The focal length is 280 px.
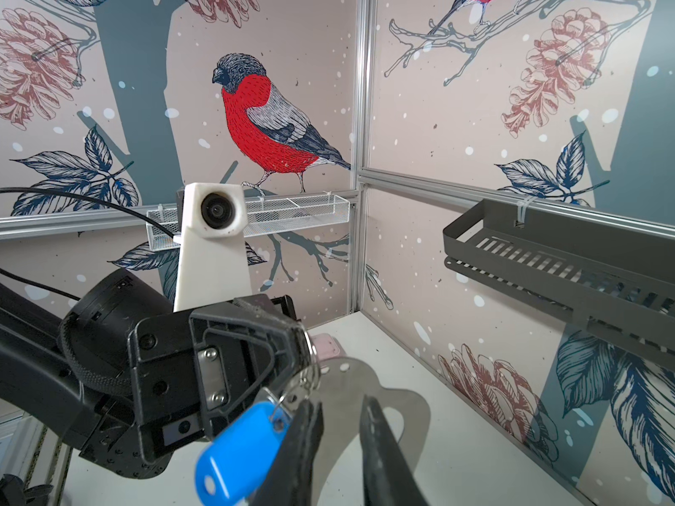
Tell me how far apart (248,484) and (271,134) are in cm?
69.6

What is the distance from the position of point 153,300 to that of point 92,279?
1.684 ft

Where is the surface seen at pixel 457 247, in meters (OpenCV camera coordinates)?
(0.184, -0.009, 0.437)

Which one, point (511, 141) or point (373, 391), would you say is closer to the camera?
point (373, 391)

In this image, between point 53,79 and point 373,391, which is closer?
point 373,391

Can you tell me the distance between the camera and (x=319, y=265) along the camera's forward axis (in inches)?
34.65

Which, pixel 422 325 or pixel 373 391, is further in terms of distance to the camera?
pixel 422 325

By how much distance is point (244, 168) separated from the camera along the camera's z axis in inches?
26.73

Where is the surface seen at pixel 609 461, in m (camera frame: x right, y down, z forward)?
(0.437, 0.312, 0.459)

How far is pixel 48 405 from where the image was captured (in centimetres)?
21.6

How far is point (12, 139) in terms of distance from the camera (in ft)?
1.549

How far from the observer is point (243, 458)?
99 mm

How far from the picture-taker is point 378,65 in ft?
2.369

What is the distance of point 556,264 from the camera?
0.415 metres

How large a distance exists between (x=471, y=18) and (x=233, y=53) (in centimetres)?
47.5

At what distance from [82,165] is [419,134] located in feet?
2.256

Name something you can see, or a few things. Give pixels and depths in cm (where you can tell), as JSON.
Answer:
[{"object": "key ring", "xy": [313, 359]}, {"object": "blue tag", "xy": [242, 452], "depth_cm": 10.0}]

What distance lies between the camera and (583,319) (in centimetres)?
32.3
